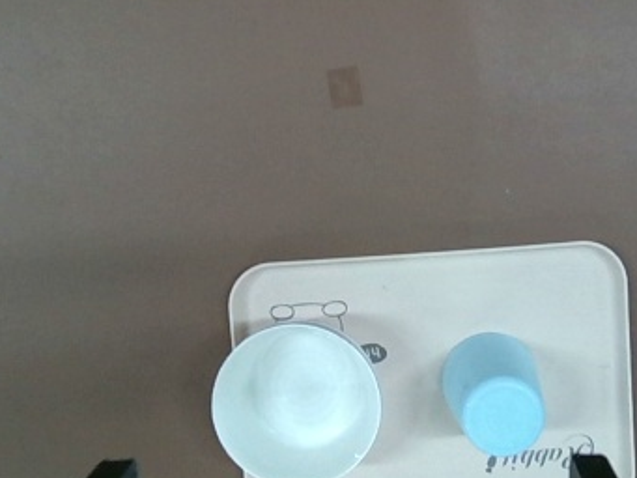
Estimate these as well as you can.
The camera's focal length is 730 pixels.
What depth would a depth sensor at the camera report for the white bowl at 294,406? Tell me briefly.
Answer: Roughly 55.2 cm.
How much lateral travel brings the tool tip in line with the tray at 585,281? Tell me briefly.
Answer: Approximately 15.1 cm to the right.
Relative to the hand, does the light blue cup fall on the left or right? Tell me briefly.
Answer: Right, no doubt.
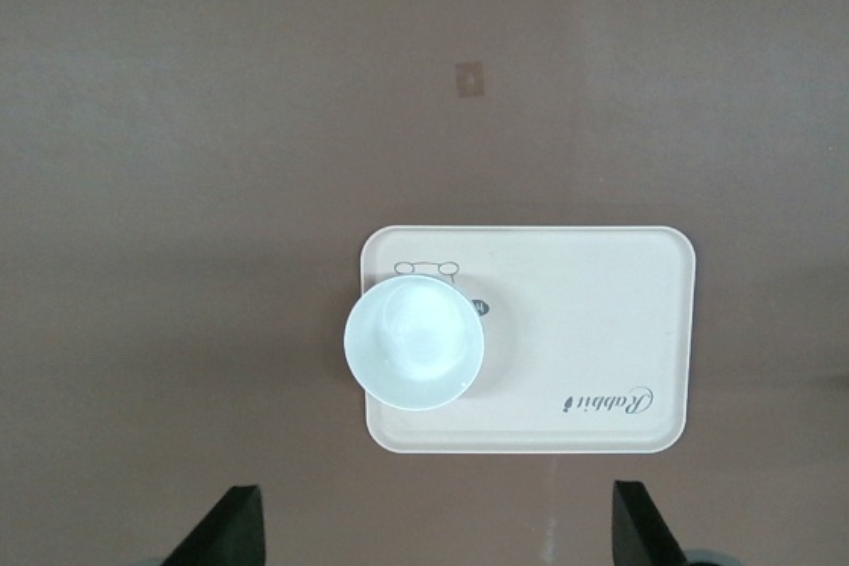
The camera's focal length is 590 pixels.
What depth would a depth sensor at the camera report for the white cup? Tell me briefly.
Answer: Roughly 54.5 cm.
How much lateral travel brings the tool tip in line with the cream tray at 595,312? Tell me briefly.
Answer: Approximately 12.0 cm to the right.
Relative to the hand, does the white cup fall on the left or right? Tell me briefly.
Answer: Left, no doubt.
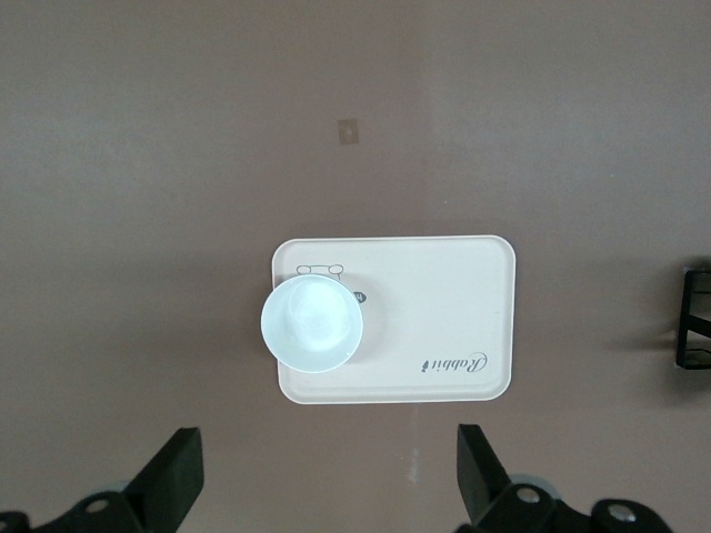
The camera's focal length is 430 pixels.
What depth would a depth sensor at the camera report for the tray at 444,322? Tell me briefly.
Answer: Roughly 56.1 cm.
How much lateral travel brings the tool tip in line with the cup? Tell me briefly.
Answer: Approximately 4.9 cm to the left.
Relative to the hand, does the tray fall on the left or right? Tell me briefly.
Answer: Right, no doubt.
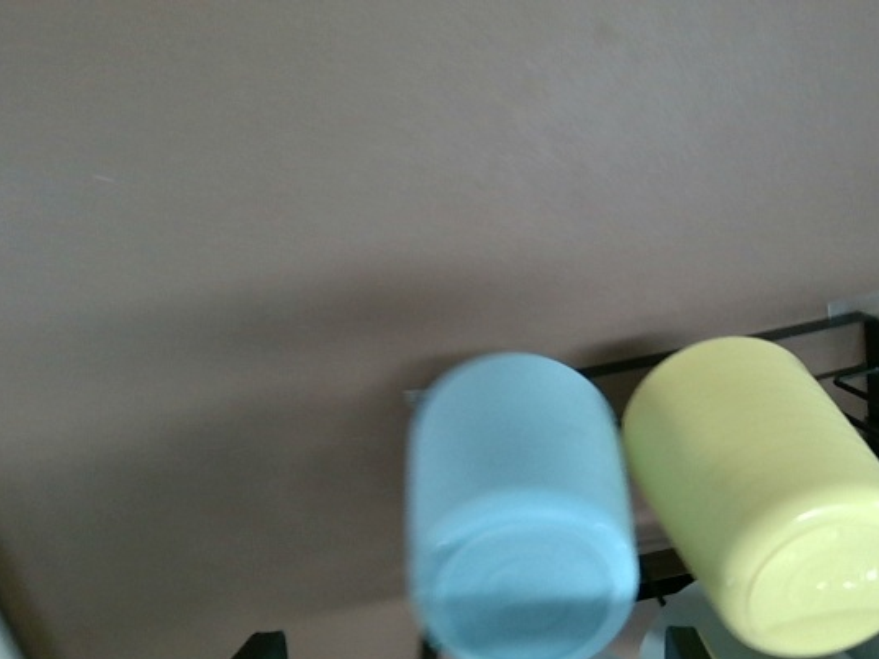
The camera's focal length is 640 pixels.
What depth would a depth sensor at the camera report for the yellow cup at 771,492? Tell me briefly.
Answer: Roughly 16.3 cm.
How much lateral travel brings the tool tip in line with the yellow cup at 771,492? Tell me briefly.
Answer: Approximately 7.5 cm to the right.
